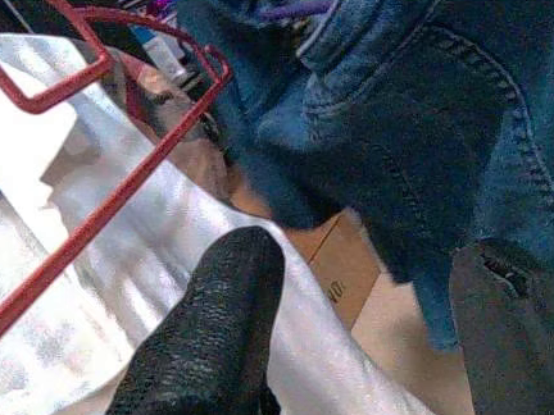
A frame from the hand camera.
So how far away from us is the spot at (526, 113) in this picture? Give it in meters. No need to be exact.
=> Approximately 0.24 m.
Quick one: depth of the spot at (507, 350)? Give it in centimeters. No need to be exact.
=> Approximately 7 cm.
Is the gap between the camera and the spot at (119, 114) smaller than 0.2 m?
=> Nope.
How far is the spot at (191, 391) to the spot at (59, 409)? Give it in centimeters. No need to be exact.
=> Approximately 23 cm.
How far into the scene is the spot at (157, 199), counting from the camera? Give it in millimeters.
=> Approximately 393 mm.
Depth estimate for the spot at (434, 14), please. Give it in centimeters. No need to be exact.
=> Approximately 19 cm.
